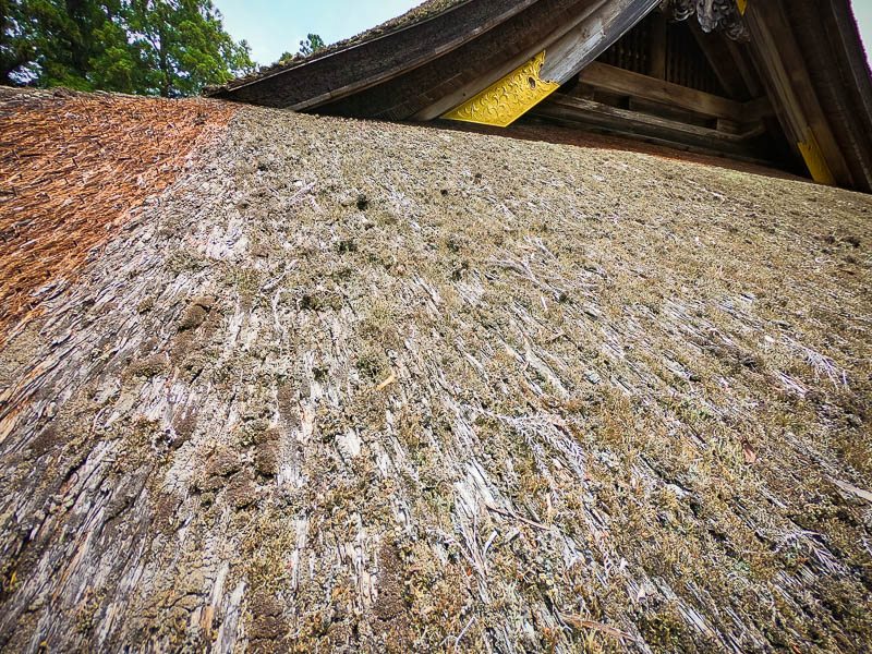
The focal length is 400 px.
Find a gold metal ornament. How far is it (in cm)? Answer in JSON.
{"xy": [507, 97], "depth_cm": 219.6}
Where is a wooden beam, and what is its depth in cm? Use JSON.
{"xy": [649, 128], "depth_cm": 274.7}
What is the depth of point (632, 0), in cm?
224.0
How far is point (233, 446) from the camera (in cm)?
78.3
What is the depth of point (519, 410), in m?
0.857
